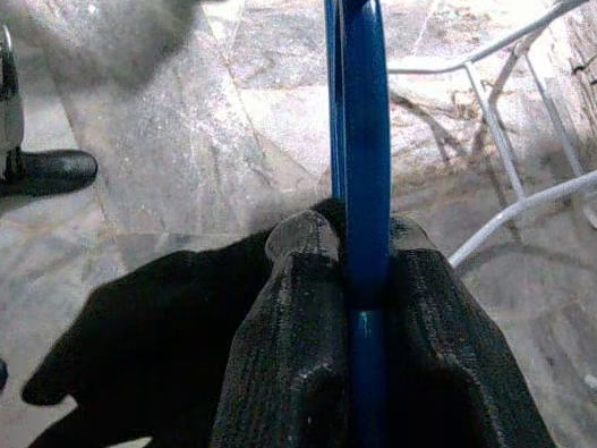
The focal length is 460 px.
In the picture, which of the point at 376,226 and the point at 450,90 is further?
the point at 450,90

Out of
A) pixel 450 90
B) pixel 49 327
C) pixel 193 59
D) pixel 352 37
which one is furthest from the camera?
pixel 450 90

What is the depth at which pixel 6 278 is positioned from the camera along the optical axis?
0.667m

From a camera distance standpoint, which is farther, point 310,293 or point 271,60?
point 271,60

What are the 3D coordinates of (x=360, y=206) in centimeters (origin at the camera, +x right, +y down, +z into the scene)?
(0.9, -0.3, 6.8)

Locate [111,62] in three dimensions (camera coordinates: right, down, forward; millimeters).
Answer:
(-321, -277, 805)

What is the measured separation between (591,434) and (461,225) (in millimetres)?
534

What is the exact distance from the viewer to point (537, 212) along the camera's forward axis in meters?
1.091

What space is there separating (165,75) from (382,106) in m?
0.847

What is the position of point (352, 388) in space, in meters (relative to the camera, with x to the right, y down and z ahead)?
(0.008, 0.024, 0.067)

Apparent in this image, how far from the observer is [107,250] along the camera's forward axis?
2.369ft

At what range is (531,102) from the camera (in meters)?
1.188

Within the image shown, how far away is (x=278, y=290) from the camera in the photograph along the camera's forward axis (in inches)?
2.62

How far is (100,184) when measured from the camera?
74.5 cm

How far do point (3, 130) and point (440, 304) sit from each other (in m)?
0.545

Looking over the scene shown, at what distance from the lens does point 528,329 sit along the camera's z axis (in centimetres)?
98.5

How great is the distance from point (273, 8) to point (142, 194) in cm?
48.7

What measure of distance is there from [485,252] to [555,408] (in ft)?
1.178

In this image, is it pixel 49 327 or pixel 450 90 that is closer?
pixel 49 327

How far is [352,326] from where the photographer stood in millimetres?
69

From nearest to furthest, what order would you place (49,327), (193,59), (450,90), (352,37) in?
(352,37) → (49,327) → (193,59) → (450,90)

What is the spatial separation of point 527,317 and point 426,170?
1.282ft

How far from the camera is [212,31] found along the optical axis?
892mm
